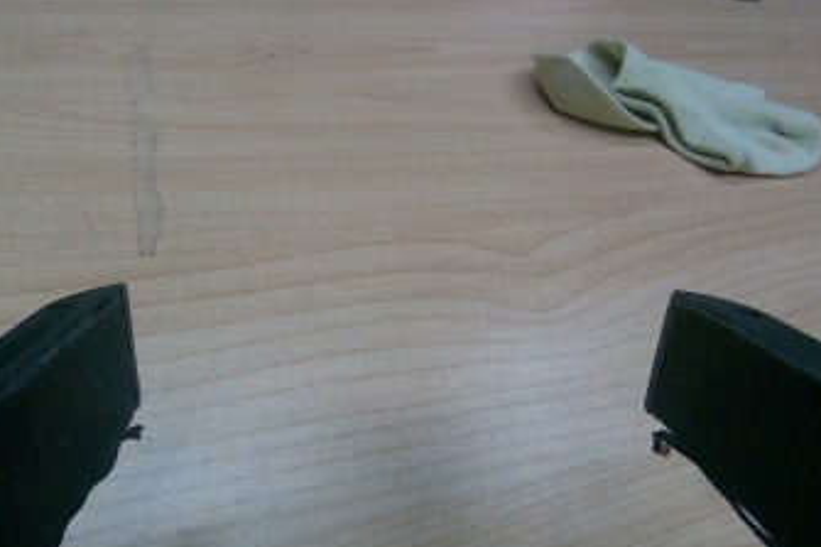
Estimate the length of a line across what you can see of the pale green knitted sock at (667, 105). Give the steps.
True size: about 13.8 cm
Endpoints: (536, 59), (818, 158)
Apparent size = sqrt((818 - 536)^2 + (158 - 59)^2) = 299 px
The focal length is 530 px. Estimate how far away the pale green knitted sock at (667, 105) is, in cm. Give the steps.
Distance from the camera = focal length * true size / apparent size = 530 * 13.8 / 299 = 24.5 cm
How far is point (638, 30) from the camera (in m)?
0.356
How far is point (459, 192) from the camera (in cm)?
20.6
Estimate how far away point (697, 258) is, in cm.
19.2
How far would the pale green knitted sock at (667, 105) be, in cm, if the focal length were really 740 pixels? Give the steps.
Distance from the camera = focal length * true size / apparent size = 740 * 13.8 / 299 = 34.2 cm
